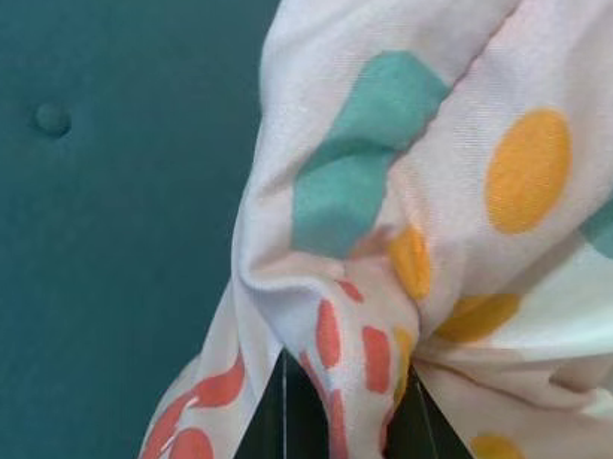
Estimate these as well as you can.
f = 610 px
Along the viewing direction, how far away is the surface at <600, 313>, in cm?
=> roughly 10.7 cm
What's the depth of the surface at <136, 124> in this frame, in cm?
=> roughly 44.0 cm
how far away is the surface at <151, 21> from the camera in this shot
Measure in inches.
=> roughly 18.3 in
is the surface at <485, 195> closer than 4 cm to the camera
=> no
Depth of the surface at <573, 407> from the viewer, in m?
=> roughly 0.127 m
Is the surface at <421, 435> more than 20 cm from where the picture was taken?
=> no
